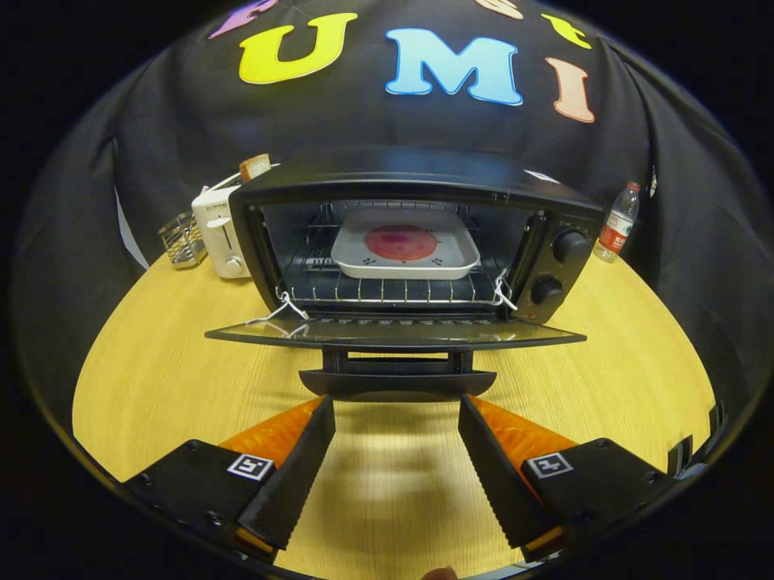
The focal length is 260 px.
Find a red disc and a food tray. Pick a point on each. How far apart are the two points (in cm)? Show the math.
Red disc: pixel (399, 242), depth: about 28.1 cm
Food tray: pixel (449, 260), depth: about 25.7 cm
Offset across the image: about 5.6 cm
Depth offset = 28.1 - 25.7 = 2.4 cm
Distance = sqrt(offset across the image^2 + depth offset^2) = sqrt(5.6^2 + 2.4^2) = 6.1 cm
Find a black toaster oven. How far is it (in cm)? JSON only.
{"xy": [367, 299], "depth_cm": 22.9}
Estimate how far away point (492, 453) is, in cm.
8.6
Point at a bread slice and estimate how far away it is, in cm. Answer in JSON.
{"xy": [260, 167], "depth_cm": 30.5}
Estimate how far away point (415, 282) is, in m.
0.246
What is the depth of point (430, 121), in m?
0.496
